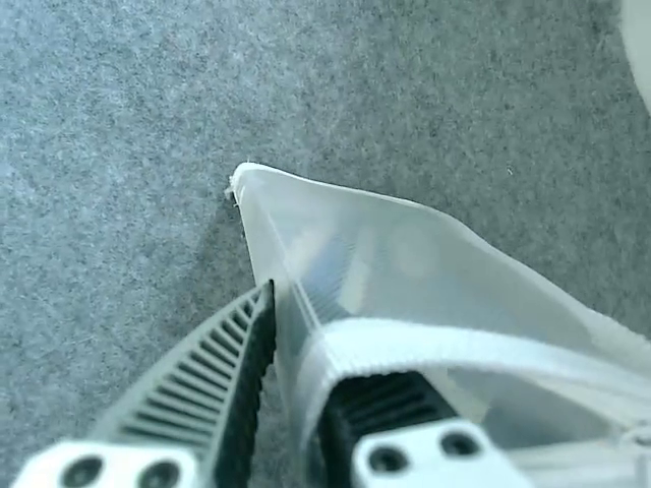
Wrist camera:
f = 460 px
- sensor-to-spot at pixel [368, 450] distance: 7.1cm.
- the spot at pixel [28, 244] z-depth: 24.3cm.
- the spot at pixel [629, 321] z-depth: 35.6cm.
- estimated depth of the spot at pixel [196, 59]: 26.0cm.
- line length the spot at pixel [177, 167] to the spot at pixel [368, 450]: 22.4cm.
- distance from camera to the spot at pixel [394, 354]: 9.2cm.
